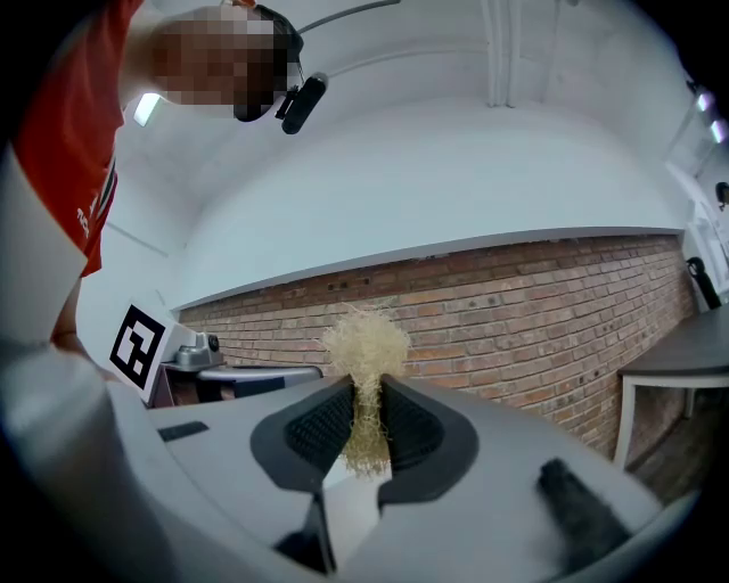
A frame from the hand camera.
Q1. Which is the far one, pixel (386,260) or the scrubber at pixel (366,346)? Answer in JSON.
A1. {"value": "pixel (386,260)"}

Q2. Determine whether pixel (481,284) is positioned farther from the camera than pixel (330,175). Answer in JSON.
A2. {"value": false}

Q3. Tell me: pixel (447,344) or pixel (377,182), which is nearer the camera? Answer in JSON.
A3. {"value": "pixel (447,344)"}

